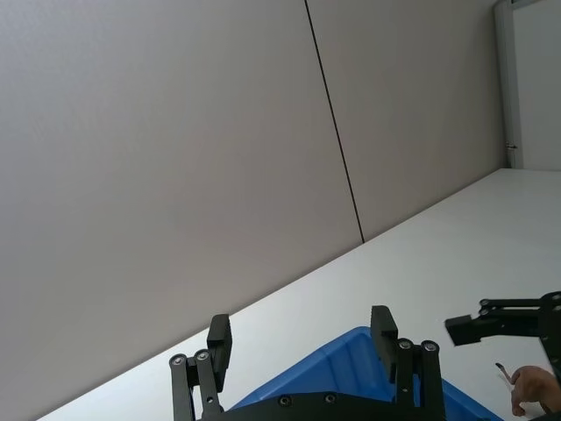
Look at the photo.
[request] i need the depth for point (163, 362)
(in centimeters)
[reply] Looks like 48.4 cm.
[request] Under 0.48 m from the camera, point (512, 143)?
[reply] Nope.
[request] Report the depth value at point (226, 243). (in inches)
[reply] 21.2 in from the camera.
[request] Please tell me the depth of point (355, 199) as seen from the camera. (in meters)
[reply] 0.638 m, roughly.
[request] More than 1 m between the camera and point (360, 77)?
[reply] Nope.
